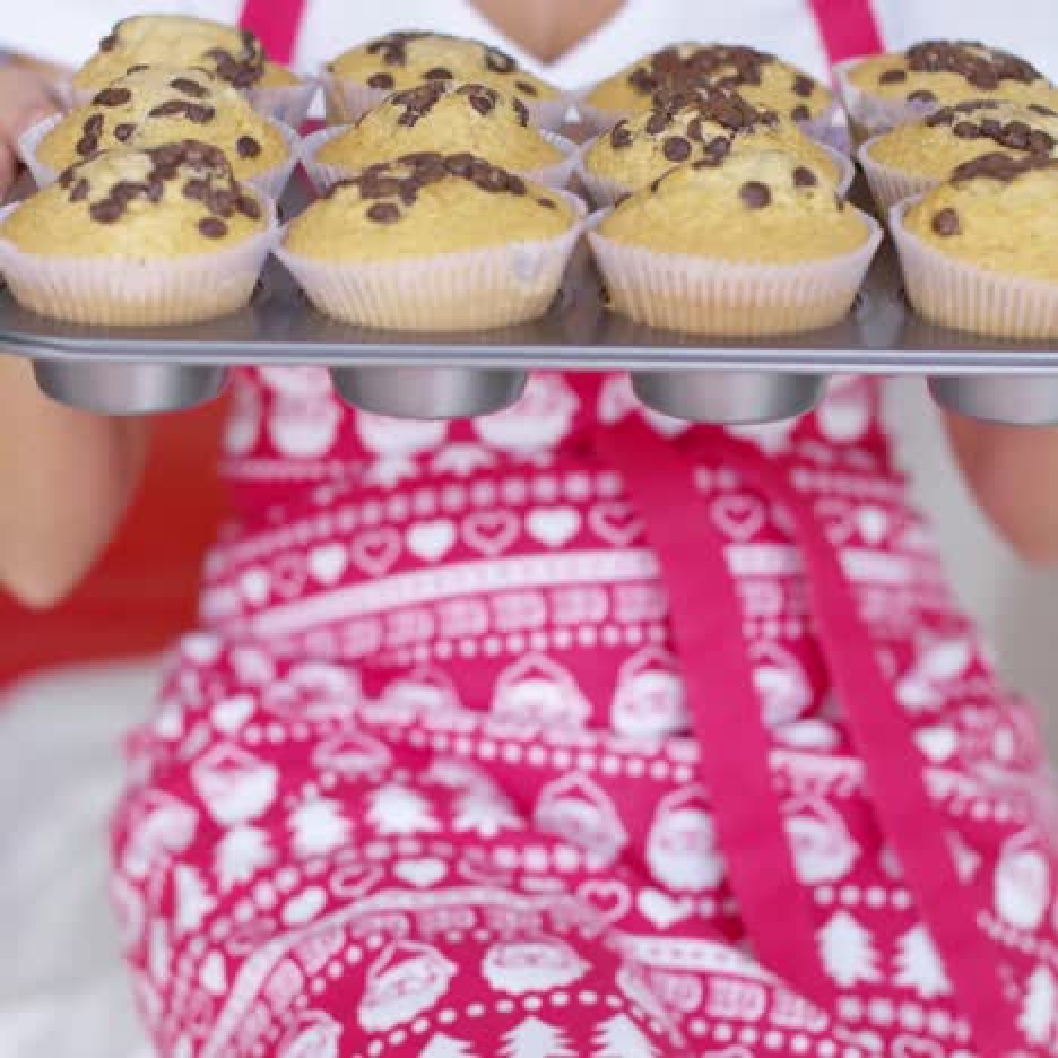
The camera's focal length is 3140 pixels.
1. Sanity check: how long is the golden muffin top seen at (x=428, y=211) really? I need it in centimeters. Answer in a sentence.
The object referred to as the golden muffin top seen at (x=428, y=211) is roughly 6.7 cm long.
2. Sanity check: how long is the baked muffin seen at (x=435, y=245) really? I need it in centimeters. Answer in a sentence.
The object referred to as the baked muffin seen at (x=435, y=245) is roughly 7.2 cm long.
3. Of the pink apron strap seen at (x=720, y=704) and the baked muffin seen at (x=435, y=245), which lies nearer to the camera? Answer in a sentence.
Between the pink apron strap seen at (x=720, y=704) and the baked muffin seen at (x=435, y=245), the one that comes first in depth is the baked muffin.
